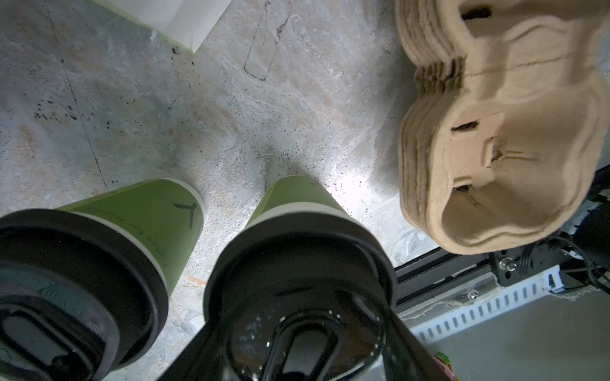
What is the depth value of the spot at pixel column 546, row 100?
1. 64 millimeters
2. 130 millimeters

2.

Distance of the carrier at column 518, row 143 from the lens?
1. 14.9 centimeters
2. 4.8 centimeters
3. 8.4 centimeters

1.

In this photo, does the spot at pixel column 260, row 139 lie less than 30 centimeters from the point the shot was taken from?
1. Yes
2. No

1.

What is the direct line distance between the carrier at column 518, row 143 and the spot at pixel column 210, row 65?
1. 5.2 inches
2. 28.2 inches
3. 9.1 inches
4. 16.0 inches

3.

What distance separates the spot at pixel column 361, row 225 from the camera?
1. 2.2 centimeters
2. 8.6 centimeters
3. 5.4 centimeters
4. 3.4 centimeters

2.

